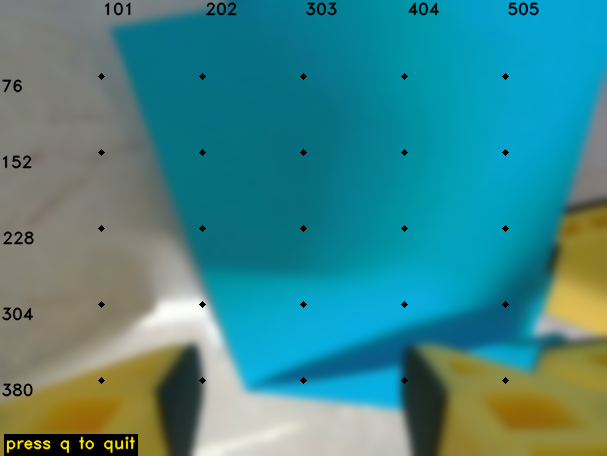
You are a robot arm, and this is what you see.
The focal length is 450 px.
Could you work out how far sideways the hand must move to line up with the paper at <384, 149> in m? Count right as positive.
0.019
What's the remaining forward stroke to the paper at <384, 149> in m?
0.028
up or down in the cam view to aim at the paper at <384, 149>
up
